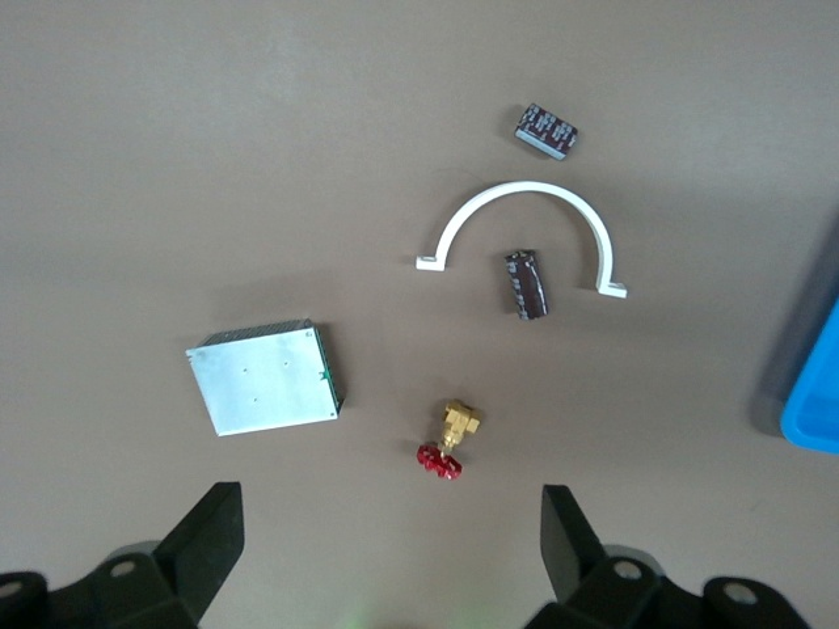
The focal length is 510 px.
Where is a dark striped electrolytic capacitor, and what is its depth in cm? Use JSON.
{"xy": [522, 267], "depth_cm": 46.6}
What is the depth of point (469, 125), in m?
0.451
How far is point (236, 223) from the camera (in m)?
0.484
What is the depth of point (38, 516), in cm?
60.5
